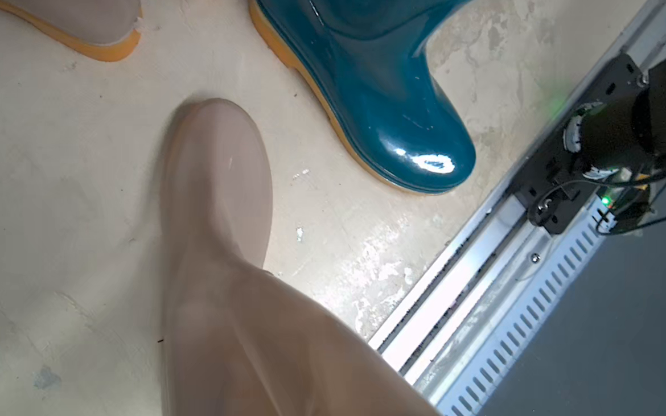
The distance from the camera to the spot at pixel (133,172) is 29 cm.
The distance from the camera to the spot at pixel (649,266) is 46 cm.
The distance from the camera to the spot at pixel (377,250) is 36 cm.
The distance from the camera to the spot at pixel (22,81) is 27 cm.
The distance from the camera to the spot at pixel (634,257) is 45 cm.
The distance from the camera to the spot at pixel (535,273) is 41 cm.
